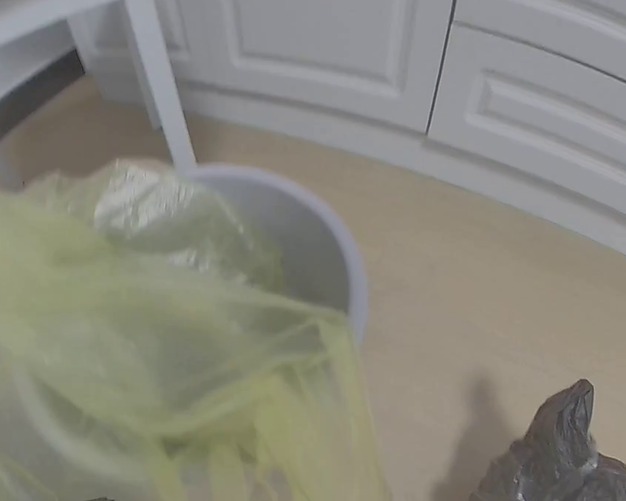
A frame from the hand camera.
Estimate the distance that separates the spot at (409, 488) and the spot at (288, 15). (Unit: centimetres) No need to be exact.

65 cm

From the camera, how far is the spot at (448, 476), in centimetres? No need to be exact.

36 cm

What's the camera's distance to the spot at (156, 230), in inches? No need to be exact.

11 in

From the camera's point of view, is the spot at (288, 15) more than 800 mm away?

no

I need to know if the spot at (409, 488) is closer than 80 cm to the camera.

yes

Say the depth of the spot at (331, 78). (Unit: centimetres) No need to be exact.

60 cm

